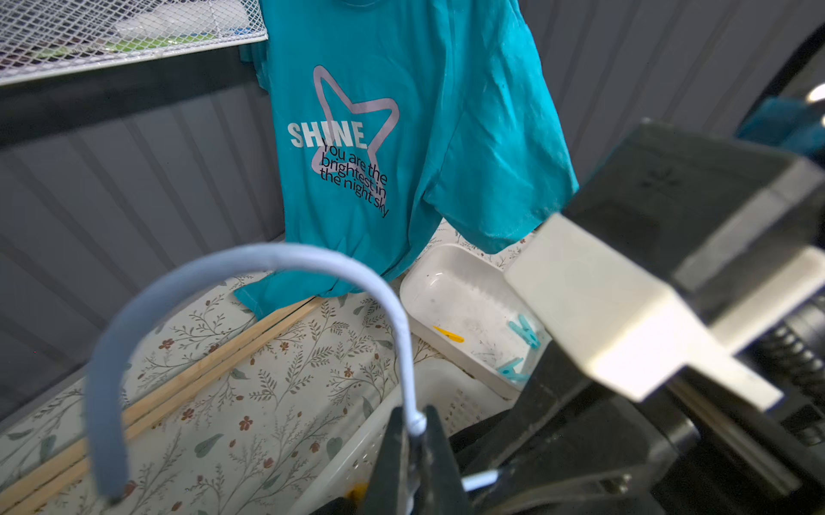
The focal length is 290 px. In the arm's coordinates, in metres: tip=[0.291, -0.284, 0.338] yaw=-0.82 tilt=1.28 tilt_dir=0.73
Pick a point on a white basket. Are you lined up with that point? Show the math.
White basket: pixel (161, 27)
Spot straight below the gripper: (413, 420)
Offset right in the image ≈ -0.247 m
Offset up in the image ≈ 0.318 m
Image right, in the arm's axes = (cos(yaw), sin(yaw)) = (cos(-0.82), sin(-0.82)) = (0.682, -0.731)
Image up, in the arm's axes = (-sin(yaw), cos(yaw)) = (0.731, 0.682)
Move = offset right × image right + offset up × image up = -0.247 × (0.682, -0.731) + 0.318 × (0.731, 0.682) = (0.064, 0.397) m
Target = tip + move = (0.291, -0.284) + (0.064, 0.397) = (0.355, 0.113) m
Distance to move = √(0.064² + 0.397²) = 0.402 m
Lined up (within 0.02 m)? 0.402 ≥ 0.02, so no
